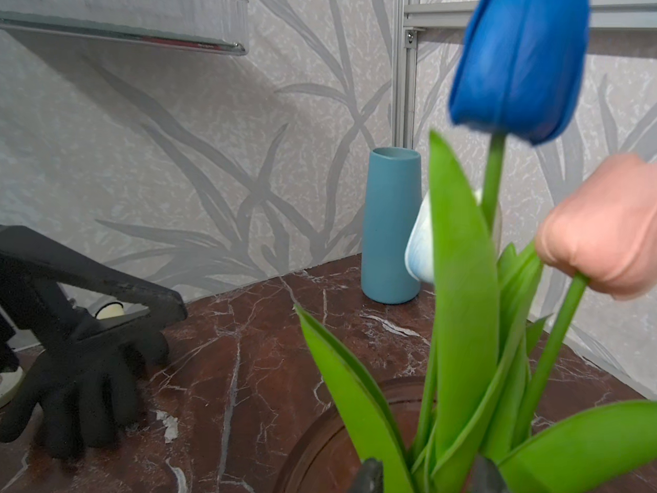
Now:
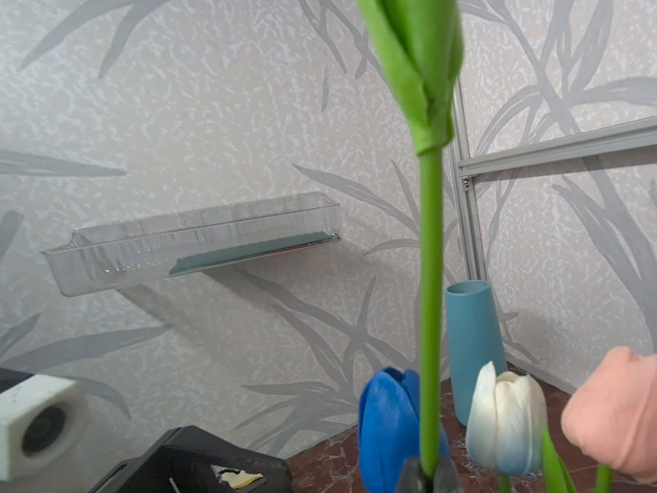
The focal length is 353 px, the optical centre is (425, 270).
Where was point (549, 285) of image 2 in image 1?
[475, 175]
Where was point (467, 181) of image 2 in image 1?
[410, 35]
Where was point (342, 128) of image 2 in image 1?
out of view
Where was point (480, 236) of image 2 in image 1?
[414, 109]
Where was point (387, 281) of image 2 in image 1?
[301, 133]
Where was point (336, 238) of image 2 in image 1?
[240, 49]
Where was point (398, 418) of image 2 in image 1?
moved
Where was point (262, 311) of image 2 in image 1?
[127, 129]
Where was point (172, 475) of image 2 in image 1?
moved
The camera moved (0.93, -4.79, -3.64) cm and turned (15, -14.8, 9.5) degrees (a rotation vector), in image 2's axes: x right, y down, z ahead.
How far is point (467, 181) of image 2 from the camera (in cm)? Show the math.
Same point in image 1: (410, 35)
Lens distortion: small, but non-square pixels can throw off triangulation
Depth ≈ 75.8 cm
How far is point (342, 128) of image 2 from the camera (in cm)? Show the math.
Same point in image 1: out of view, so can't triangulate
Depth ≈ 65.5 cm
